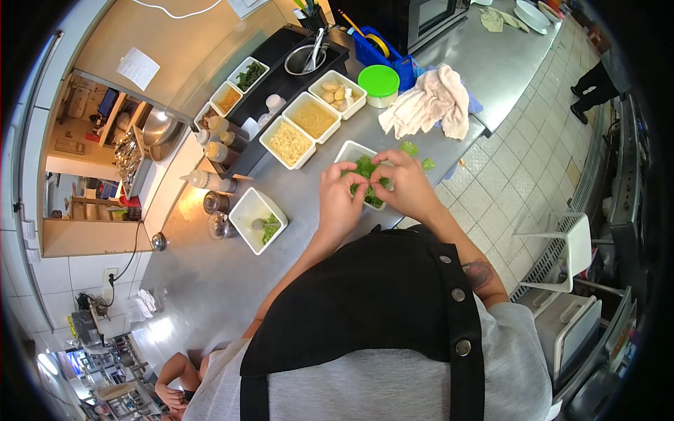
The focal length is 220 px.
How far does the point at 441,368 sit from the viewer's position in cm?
12.5

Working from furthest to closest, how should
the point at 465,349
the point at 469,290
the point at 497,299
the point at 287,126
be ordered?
the point at 287,126
the point at 497,299
the point at 469,290
the point at 465,349

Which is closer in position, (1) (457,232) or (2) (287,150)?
(1) (457,232)

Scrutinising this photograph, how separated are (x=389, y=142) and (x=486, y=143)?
122.7 cm

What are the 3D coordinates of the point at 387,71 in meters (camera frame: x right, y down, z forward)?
(0.141, -0.355, 0.419)

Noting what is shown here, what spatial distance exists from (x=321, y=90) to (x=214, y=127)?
29.8 cm

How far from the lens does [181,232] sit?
27.93 inches

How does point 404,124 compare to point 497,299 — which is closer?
point 497,299

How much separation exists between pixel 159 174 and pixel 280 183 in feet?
2.350

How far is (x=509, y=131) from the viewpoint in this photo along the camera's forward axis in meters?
1.075

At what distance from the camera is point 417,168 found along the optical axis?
0.311 m

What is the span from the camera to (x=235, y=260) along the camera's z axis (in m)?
0.629

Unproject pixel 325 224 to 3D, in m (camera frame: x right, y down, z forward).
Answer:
(-0.005, 0.008, 0.339)

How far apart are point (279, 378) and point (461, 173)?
1454 mm

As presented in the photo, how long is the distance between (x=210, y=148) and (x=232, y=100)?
0.860ft

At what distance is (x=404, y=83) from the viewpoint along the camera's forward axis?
0.461 metres

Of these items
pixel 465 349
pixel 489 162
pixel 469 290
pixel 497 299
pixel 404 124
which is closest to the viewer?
pixel 465 349

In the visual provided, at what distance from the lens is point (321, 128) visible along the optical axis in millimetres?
510

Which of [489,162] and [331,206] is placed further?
[489,162]

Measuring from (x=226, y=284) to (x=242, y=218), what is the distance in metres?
0.250

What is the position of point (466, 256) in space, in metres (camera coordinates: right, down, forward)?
(0.222, 0.060, 0.294)

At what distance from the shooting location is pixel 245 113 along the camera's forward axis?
628 mm

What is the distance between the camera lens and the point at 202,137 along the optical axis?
1.569 feet
